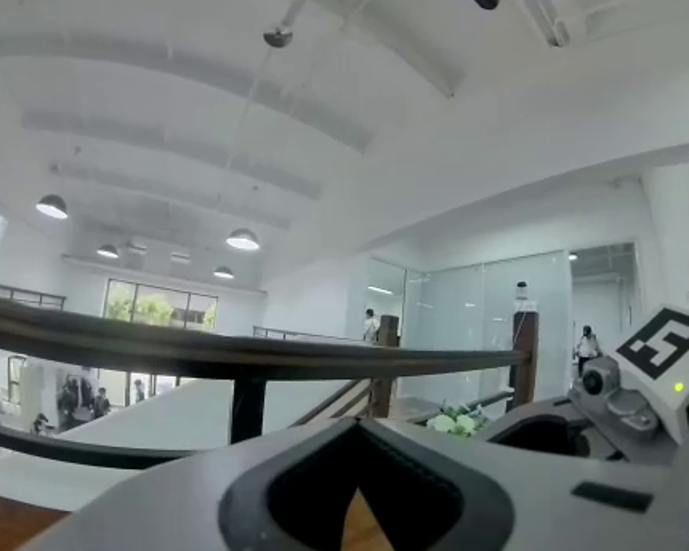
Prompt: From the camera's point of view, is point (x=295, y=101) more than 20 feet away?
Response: no

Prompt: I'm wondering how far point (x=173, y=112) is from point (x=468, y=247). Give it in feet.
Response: 16.8 feet

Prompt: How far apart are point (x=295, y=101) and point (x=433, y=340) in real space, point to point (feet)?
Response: 14.5 feet

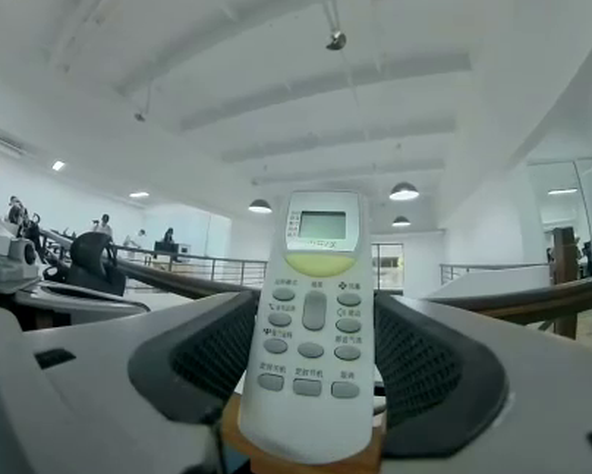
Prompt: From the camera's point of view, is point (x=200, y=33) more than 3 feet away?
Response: yes

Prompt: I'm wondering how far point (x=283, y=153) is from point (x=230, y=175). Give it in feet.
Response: 6.8 feet

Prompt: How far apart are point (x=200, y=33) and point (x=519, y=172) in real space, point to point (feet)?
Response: 15.4 feet

